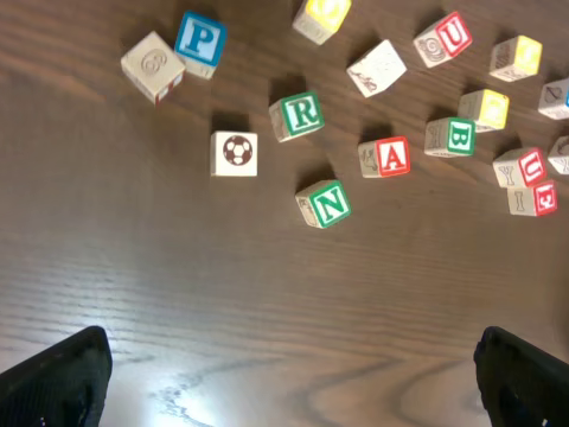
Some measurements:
**Question:** If a sheet slid horizontally across the camera's lens and covered the soccer-ball block located at (232,144) before the cube located at (323,199), which side did it come in from, right or left?
**Answer:** Left.

**Question:** In a mirrored copy of this image, which would be further right, the soccer-ball block located at (232,144) or the cube located at (323,199)?
**Answer:** The soccer-ball block.

